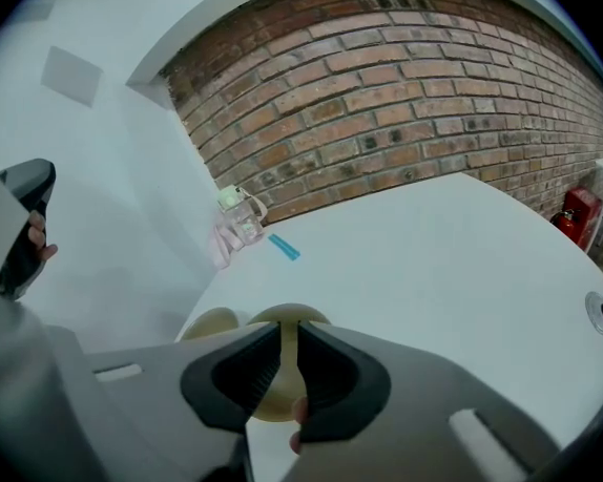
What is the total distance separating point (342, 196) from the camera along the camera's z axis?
48.4 centimetres

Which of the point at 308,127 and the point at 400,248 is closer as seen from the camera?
the point at 400,248

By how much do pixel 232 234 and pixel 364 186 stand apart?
434 millimetres

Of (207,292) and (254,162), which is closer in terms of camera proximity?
(207,292)

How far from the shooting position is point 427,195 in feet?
1.144

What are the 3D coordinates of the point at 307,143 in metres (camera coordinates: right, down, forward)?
(0.019, -0.277, 0.409)

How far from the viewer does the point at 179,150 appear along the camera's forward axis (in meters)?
0.385

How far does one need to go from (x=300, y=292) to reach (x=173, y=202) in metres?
0.417

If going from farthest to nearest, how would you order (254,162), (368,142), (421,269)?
1. (254,162)
2. (368,142)
3. (421,269)

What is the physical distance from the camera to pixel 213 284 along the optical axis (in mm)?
372

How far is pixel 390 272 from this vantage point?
22.5 centimetres

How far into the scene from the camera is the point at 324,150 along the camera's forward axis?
16.36 inches

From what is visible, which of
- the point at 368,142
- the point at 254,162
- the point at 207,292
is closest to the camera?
the point at 207,292

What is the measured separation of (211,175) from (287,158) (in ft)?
0.906

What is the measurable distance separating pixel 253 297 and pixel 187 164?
471 millimetres

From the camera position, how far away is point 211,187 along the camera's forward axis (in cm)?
49.0

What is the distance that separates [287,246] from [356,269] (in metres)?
0.180

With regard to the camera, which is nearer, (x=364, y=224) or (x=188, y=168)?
(x=364, y=224)

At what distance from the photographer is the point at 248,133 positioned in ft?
1.323

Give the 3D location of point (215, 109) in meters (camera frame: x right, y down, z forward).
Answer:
(-0.253, -0.404, 0.362)

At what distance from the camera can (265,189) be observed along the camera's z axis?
49.9cm

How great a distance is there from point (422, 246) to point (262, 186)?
462 mm

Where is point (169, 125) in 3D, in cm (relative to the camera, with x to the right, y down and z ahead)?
(-42.1, -38.3, 34.9)
